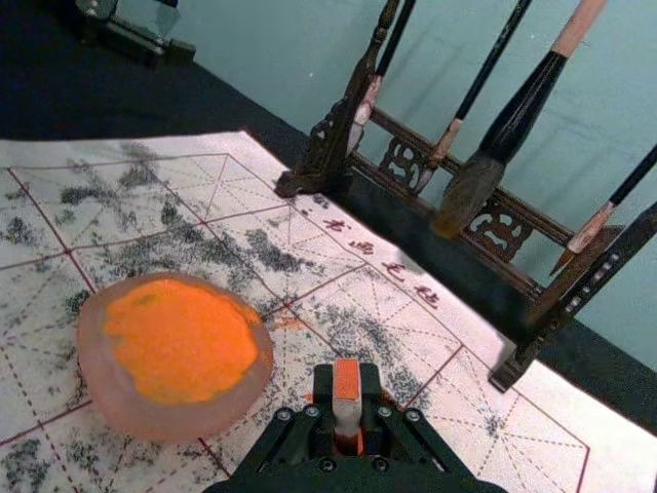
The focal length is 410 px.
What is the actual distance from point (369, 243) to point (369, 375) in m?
0.23

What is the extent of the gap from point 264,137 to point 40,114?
23.0 cm

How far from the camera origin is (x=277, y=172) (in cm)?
43.6

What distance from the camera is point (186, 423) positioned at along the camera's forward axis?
0.18 m

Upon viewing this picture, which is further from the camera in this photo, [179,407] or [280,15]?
[280,15]

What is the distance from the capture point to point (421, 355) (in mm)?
282

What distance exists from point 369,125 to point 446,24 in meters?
0.14

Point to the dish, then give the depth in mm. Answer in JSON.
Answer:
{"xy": [98, 359], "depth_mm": 185}

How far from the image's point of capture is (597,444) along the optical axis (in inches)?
10.69

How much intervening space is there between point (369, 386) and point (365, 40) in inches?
17.60

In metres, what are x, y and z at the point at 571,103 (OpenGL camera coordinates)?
(0.229, 0.134, -0.373)

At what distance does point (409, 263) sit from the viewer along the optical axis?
0.38 m

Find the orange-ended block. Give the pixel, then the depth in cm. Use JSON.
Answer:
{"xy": [348, 394], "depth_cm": 14.6}

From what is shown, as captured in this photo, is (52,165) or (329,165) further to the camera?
(329,165)

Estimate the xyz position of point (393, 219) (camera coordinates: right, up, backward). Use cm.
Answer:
(7.4, 3.0, -44.0)

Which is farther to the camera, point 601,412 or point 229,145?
point 229,145

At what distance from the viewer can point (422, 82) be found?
1.482 ft

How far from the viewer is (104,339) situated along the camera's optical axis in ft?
0.64

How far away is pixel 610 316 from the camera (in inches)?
15.36
